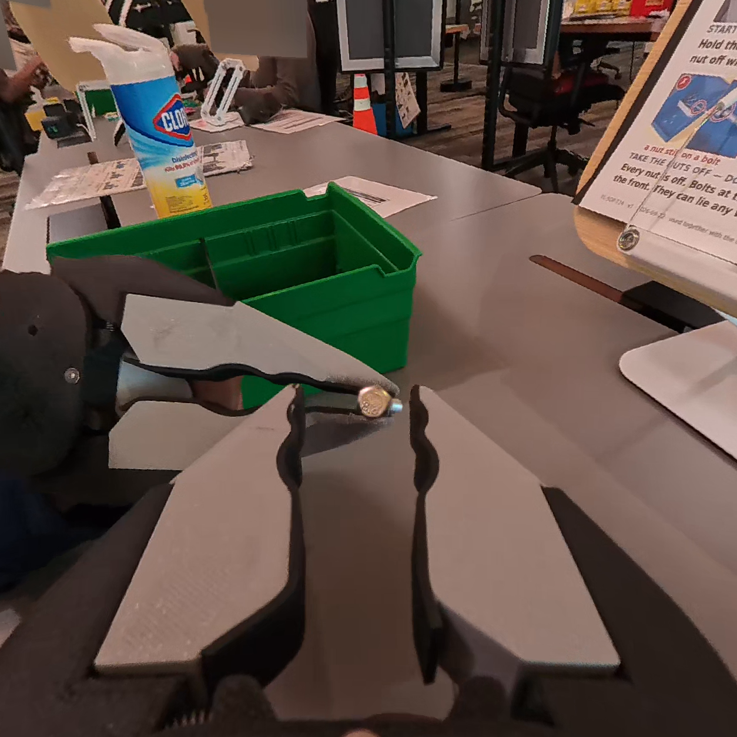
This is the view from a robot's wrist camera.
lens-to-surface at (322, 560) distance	266 mm
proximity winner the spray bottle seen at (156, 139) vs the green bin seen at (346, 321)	the green bin
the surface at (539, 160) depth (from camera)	3027 mm
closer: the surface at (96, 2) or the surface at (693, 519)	the surface at (693, 519)
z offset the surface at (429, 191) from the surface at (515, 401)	429 mm
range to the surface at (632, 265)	308 mm
